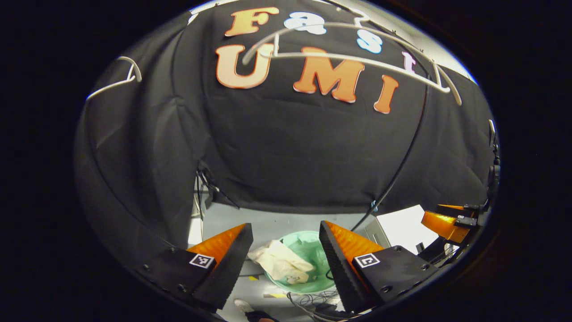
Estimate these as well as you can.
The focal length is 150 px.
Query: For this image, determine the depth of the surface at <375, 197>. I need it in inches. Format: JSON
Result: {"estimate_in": 42.3}
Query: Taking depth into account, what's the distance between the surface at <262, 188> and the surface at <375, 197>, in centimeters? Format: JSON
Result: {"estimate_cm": 100.4}
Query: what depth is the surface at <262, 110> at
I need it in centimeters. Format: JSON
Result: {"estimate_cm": 71.9}
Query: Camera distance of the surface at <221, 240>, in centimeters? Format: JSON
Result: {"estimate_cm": 10.2}
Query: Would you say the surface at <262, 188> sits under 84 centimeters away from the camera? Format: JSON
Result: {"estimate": false}
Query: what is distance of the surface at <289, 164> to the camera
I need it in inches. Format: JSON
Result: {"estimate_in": 37.7}
